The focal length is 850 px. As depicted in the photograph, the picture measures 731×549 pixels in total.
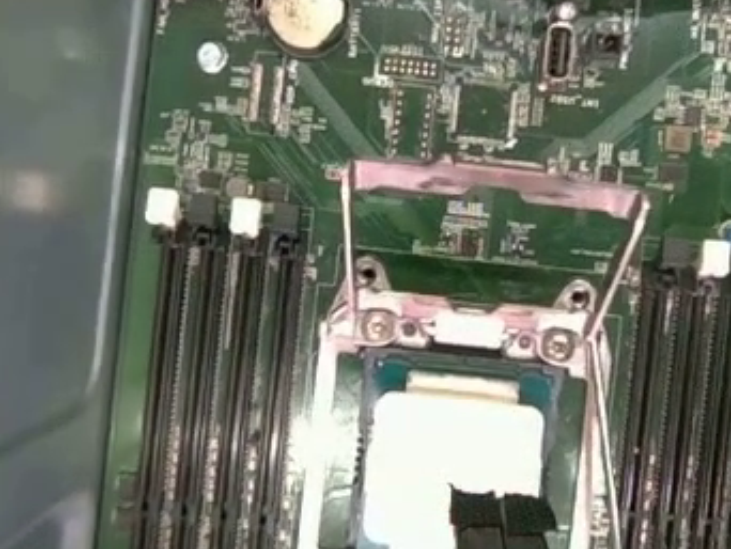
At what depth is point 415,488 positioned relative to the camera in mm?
220

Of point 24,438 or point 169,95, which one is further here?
point 169,95

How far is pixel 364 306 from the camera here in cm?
22.3

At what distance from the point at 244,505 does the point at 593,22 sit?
15.8 centimetres

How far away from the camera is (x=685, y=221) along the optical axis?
0.22 m

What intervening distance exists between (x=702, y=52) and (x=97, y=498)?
0.20 m

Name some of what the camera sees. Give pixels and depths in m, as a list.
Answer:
- socket (328, 389): 0.227 m
- load plate (494, 197): 0.220 m
- cpu (420, 451): 0.219 m
- motherboard (477, 86): 0.220 m

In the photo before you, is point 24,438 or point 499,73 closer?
point 24,438

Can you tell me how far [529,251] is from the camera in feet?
0.73

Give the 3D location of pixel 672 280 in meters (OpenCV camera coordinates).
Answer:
(0.080, 0.002, 0.214)

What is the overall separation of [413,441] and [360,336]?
0.03 meters

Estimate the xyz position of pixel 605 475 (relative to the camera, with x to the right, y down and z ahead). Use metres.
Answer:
(0.064, 0.053, 0.223)

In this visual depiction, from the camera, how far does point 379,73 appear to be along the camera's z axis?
222 mm

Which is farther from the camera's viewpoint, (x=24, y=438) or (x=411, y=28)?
(x=411, y=28)

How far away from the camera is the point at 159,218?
0.693 feet

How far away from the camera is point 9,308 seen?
0.588ft

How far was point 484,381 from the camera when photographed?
0.717 ft

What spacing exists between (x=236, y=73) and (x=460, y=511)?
0.426 ft
